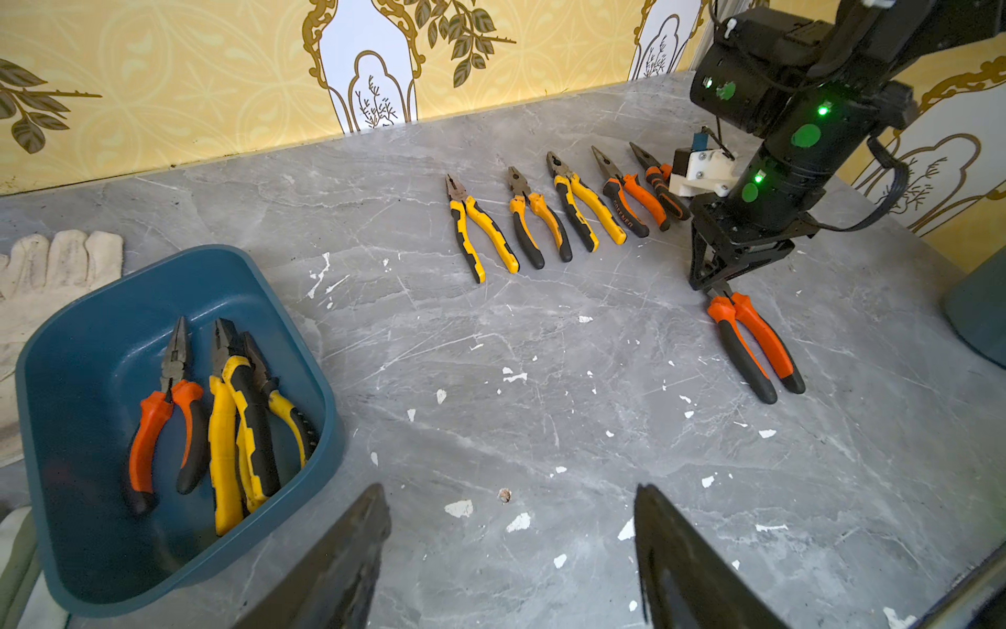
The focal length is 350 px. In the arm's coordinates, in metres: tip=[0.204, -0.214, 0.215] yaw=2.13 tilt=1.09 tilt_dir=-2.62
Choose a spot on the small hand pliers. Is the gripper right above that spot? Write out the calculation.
Small hand pliers: pixel (223, 435)
Where the gripper would land: (487, 547)
Error right in the image ≈ -0.214 m
Error up in the image ≈ 0.071 m
Image right, in the arm's axes = (cos(yaw), sin(yaw)) = (cos(2.13), sin(2.13)) = (-0.531, 0.848)
Image up, in the arm's axes = (-sin(yaw), cos(yaw)) = (-0.848, -0.531)
Move = error right * image right + error up * image up = -0.214 * (-0.531, 0.848) + 0.071 * (-0.848, -0.531) = (0.053, -0.219) m
New position = tip + move = (0.204, -0.214) + (0.053, -0.219) = (0.257, -0.433) m
Length of the move = sqrt(0.053^2 + (-0.219)^2) = 0.225 m
Lined up (within 0.02 m)? 0.225 >= 0.02, so no
